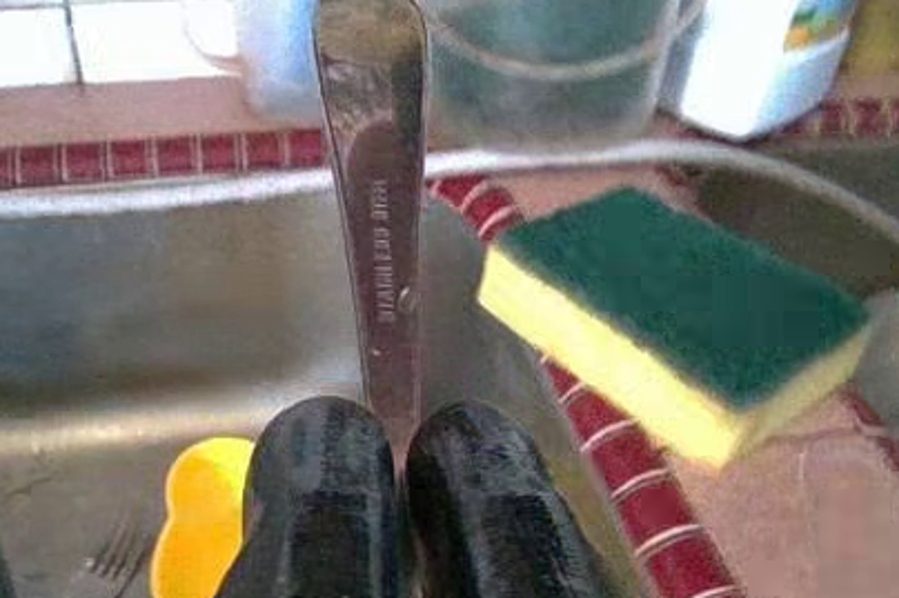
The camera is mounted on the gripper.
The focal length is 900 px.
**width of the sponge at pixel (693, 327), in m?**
0.100 meters

